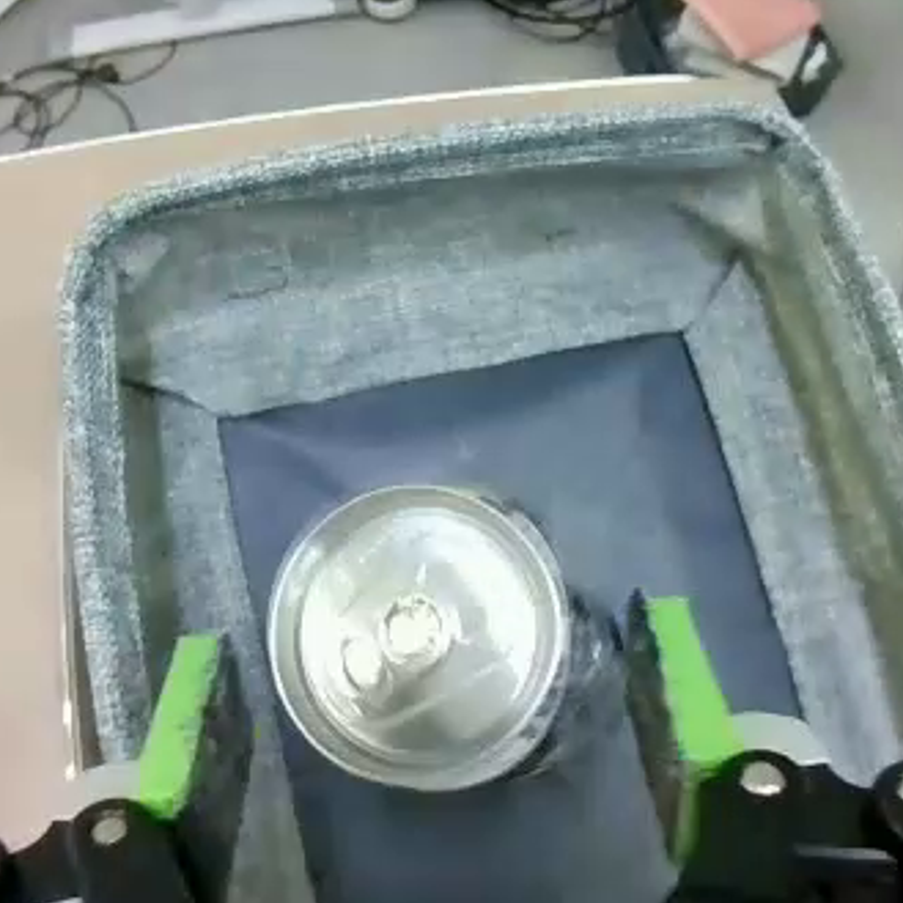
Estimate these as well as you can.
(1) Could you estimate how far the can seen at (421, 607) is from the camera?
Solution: Approx. 168mm
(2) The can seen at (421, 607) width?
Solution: Approx. 53mm
